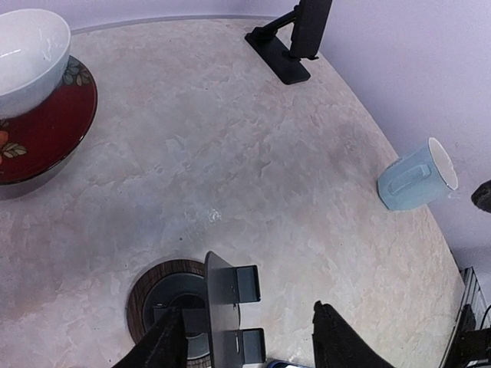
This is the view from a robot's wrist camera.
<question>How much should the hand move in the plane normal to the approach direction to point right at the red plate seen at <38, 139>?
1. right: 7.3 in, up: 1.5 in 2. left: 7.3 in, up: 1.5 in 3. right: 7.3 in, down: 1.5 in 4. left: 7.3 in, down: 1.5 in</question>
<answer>2</answer>
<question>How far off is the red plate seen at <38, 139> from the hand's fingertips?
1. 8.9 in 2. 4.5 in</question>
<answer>1</answer>
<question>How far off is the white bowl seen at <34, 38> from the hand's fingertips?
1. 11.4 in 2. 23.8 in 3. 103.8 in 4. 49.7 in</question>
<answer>1</answer>
